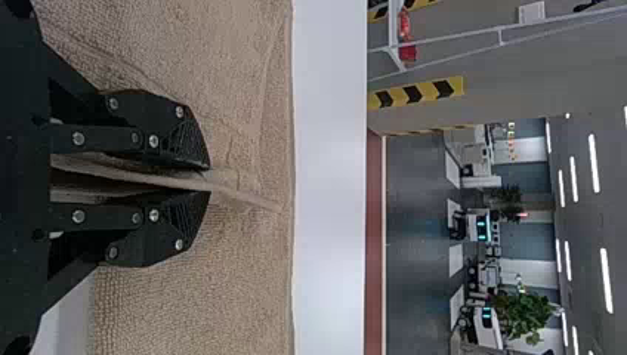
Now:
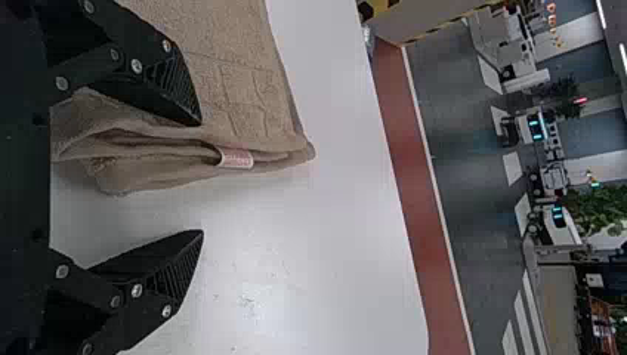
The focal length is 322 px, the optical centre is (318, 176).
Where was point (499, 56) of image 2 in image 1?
[462, 156]
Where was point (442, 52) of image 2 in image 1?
[416, 143]
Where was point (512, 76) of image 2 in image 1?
[470, 173]
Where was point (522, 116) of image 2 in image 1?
[473, 214]
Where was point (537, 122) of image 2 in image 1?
[484, 223]
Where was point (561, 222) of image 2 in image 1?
[488, 322]
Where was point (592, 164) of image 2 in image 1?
[523, 268]
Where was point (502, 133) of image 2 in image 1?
[452, 226]
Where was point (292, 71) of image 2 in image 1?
[301, 337]
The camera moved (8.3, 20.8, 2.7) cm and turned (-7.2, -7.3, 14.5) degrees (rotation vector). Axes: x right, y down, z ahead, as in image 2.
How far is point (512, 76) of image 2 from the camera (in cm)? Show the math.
In image 1: (470, 173)
Lens distortion: small
Without the rotation = (470, 173) rotated by (7.2, 7.3, -14.5) degrees = (515, 84)
Parallax in y = 84 - 76 = 8 px, too small to triangulate
Depth: about 773.5 cm
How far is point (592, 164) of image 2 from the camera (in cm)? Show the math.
In image 1: (523, 268)
Lens distortion: small
Without the rotation = (523, 268) rotated by (7.2, 7.3, -14.5) degrees = (595, 169)
Parallax in y = 169 - 164 = 5 px, too small to triangulate
Depth: about 1087.9 cm
